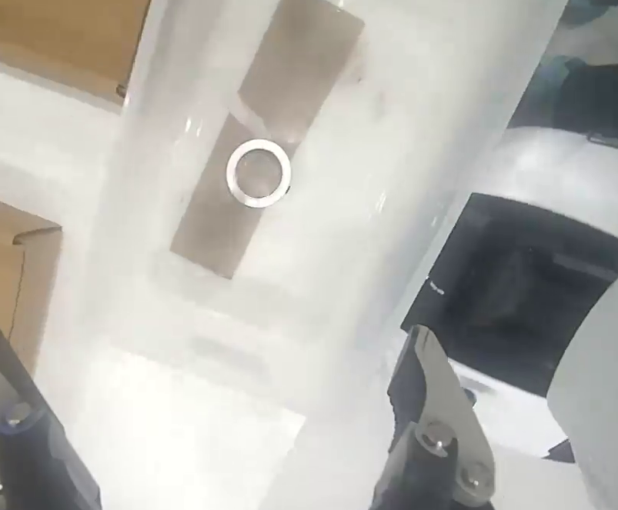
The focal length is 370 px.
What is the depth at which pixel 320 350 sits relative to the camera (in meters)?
0.324

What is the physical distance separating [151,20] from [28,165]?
0.578 feet

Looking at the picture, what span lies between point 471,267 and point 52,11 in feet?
2.501

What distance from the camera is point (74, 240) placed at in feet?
0.956

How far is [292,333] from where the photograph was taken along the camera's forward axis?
324 millimetres

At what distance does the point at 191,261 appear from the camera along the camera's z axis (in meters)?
0.308

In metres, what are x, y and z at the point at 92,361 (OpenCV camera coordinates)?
(-0.203, 0.099, 0.308)

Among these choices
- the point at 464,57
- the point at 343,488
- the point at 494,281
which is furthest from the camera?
the point at 343,488

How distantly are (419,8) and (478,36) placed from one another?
4.7cm

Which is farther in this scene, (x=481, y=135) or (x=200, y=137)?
(x=200, y=137)

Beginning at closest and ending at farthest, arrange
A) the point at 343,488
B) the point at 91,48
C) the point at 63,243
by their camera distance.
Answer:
the point at 91,48 → the point at 63,243 → the point at 343,488

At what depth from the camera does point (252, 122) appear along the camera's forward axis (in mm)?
300

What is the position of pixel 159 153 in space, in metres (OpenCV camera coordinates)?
(-0.119, -0.083, 0.294)

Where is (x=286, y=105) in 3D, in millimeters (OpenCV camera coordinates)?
(-18, -113, 301)

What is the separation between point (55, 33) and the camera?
0.862 feet

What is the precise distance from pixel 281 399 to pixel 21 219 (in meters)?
0.244

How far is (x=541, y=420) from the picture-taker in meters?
0.804

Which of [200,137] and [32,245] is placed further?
[200,137]

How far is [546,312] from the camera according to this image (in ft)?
2.393

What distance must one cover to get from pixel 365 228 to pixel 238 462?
0.254m

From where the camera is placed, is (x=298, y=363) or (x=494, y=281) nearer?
(x=298, y=363)

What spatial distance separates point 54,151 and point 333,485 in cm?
109.2

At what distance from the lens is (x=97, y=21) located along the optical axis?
0.267m
